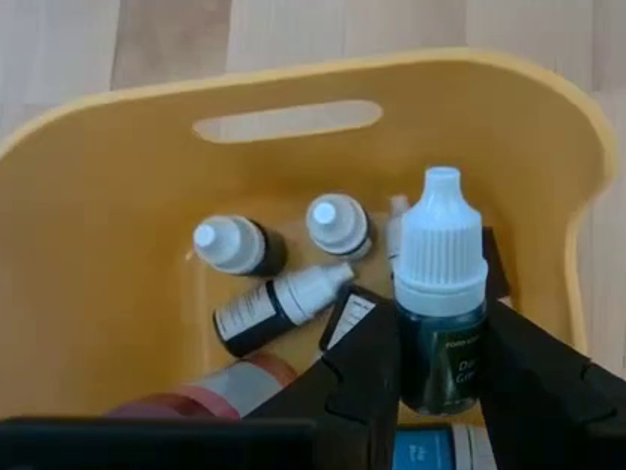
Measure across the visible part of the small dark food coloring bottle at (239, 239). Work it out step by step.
Actual size ≈ 1.7 cm
Opposite edges: (237, 274), (242, 216)
Size in the image = sqrt((242 - 237)^2 + (274 - 216)^2) = 58 px
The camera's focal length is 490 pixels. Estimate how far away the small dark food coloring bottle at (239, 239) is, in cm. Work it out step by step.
Depth = focal length * actual size / size in the image = 490 * 1.7 / 58 = 14.4 cm
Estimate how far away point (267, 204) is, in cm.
16.6
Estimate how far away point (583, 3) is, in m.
0.175
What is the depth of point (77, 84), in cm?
18.6
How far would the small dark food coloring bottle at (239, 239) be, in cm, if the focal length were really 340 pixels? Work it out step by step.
Depth = focal length * actual size / size in the image = 340 * 1.7 / 58 = 10.0 cm
